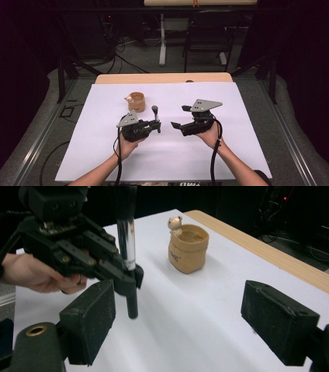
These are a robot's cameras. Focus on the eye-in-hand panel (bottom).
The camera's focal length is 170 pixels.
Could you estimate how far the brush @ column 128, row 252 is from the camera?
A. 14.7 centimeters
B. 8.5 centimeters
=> A. 14.7 centimeters
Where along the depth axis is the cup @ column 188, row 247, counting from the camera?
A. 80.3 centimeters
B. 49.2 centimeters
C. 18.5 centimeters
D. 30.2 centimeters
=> D. 30.2 centimeters
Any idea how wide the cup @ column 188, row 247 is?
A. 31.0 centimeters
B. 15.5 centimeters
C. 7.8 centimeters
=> C. 7.8 centimeters
